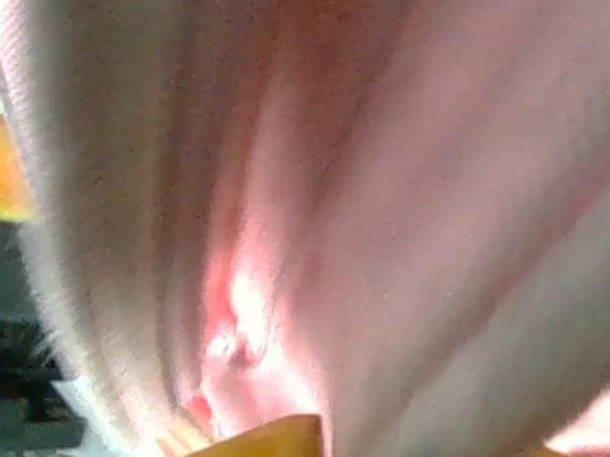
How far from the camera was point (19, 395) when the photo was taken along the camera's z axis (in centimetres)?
25.1

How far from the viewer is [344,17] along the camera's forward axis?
0.100 meters

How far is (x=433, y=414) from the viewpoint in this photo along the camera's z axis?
7.5 centimetres

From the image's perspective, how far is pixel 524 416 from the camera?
2.75 inches

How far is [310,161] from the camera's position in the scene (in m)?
0.110

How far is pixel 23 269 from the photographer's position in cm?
24.6

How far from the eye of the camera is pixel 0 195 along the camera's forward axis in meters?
0.241
